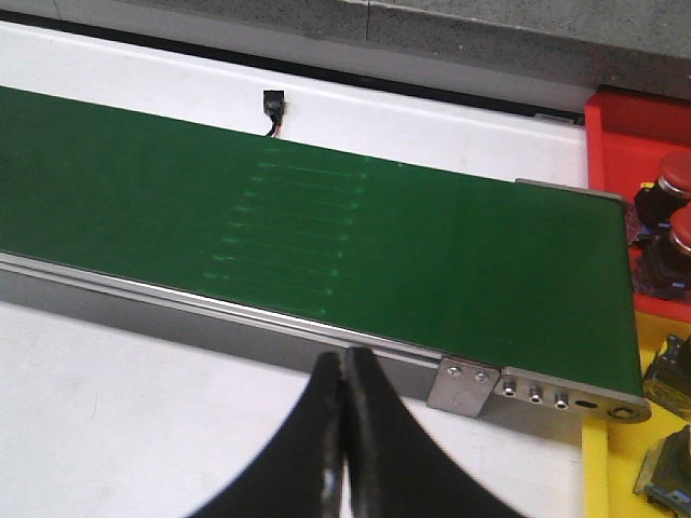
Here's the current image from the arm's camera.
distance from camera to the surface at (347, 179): 384 millimetres.
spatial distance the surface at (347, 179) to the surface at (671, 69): 302 millimetres.
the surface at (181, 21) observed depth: 571 millimetres.
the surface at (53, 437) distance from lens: 338 millimetres.
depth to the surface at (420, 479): 68 millimetres.
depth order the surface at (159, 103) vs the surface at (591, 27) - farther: The surface at (159, 103).
